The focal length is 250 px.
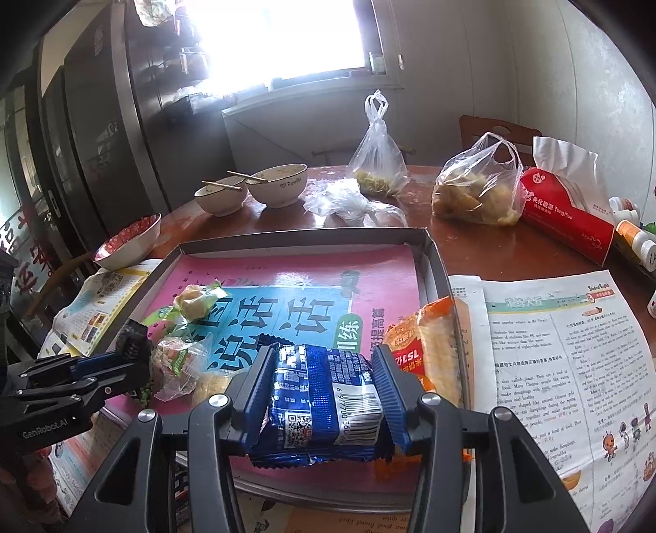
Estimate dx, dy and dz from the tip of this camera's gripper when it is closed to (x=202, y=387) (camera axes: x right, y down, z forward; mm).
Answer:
(-74, 24, 0)

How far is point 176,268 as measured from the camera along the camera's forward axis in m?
0.281

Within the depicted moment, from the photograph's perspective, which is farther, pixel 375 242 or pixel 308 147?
pixel 308 147

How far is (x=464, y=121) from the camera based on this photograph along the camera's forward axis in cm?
73.7

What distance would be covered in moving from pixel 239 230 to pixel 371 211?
0.725 ft

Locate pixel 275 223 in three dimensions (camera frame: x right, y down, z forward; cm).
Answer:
(-7.9, -10.0, 38.3)

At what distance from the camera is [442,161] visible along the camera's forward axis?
3.334 feet

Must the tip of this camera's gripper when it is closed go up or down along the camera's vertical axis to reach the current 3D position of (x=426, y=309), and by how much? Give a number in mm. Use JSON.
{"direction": "up", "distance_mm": 22}

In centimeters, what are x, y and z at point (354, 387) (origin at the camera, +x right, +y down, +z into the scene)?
(1.2, 4.3, 10.2)

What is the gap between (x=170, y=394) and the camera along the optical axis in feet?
0.448

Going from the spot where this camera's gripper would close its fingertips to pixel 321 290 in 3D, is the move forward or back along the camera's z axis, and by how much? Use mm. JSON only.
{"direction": "forward", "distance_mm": 94}

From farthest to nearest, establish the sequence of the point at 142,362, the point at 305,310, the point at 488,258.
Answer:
1. the point at 488,258
2. the point at 305,310
3. the point at 142,362

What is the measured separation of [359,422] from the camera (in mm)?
87

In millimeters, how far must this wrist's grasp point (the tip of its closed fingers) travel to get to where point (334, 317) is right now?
70

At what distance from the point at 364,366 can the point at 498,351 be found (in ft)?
0.400

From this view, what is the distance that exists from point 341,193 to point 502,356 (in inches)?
10.02

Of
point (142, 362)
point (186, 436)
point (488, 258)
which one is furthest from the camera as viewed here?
point (488, 258)

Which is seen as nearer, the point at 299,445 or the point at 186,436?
the point at 186,436

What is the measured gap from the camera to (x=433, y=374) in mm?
109

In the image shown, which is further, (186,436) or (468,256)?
(468,256)

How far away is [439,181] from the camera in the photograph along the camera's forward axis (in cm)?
31.5

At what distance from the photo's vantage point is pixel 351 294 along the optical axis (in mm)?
213

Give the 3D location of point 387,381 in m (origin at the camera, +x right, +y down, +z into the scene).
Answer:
(0.024, 0.036, 0.090)

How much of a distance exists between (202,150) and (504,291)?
1210 millimetres

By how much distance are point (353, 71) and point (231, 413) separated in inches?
52.16

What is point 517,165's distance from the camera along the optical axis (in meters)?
0.248

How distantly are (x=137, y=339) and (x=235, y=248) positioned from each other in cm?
16.6
